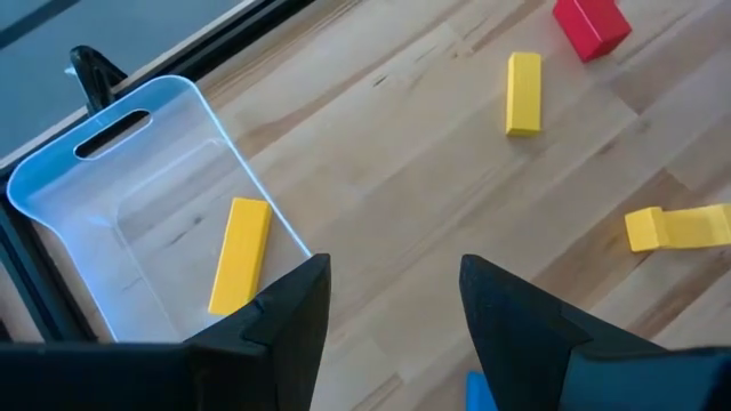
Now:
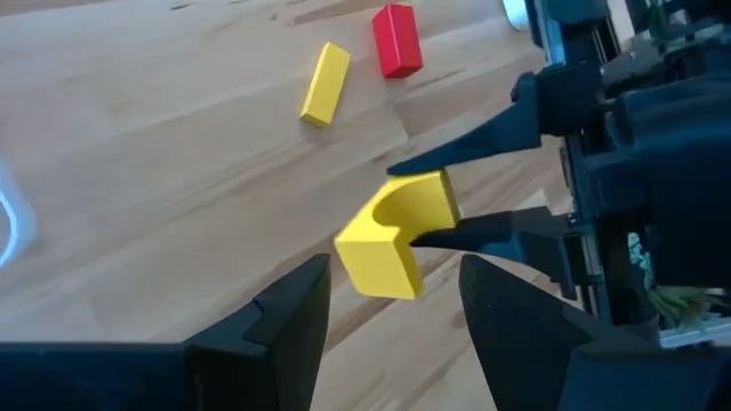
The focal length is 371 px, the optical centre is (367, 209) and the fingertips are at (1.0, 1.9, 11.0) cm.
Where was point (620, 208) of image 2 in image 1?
out of view
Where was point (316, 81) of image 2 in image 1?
[513, 94]
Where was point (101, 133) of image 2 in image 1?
[350, 200]
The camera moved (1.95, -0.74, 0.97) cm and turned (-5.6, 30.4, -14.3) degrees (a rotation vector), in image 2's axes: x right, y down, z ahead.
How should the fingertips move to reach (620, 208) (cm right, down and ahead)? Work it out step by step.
Match in image 1: out of view, so can't triangulate
Depth ≈ 14.4 cm
Right of the camera = (x - centre x) · depth / focal length = (620 - 367) · 14.4 / 371 = 9.8 cm
Down from the camera = (y - centre y) · depth / focal length = (208 - 209) · 14.4 / 371 = 0.0 cm
From the fingertips = (right, down, depth) - fingertips = (9.8, 0.0, 14.4) - (1.0, 1.9, 11.0) = (8.8, -1.9, 3.4) cm
Would the fingertips close on that exact spot? no
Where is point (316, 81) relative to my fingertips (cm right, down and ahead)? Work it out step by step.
Match in image 1: (513, 94)
Lens distortion: small
Corrected for the turn = (513, 94) rotated by (5.6, -30.4, 14.3) degrees = (339, 77)
Disparity in x = 339 - 316 = 23 px
Pixels from centre = 339 - 367 = -28 px
Depth = (focal length · move right - pixels from centre · move ahead) / disparity = (371 · 1.95 - (-28) · 0.97) / 23 = (723.45 - (-27.16)) / 23 = 750.61 / 23 = 32.6 cm
Right of the camera = (x - centre x) · depth / focal length = (316 - 367) · 32.6 / 371 = -4.5 cm
Down from the camera = (y - centre y) · depth / focal length = (81 - 209) · 32.6 / 371 = -11.2 cm
From the fingertips = (right, down, depth) - fingertips = (-4.5, -11.2, 32.6) - (1.0, 1.9, 11.0) = (-5.5, -13.1, 21.6) cm
Would the fingertips close on that exact spot? no
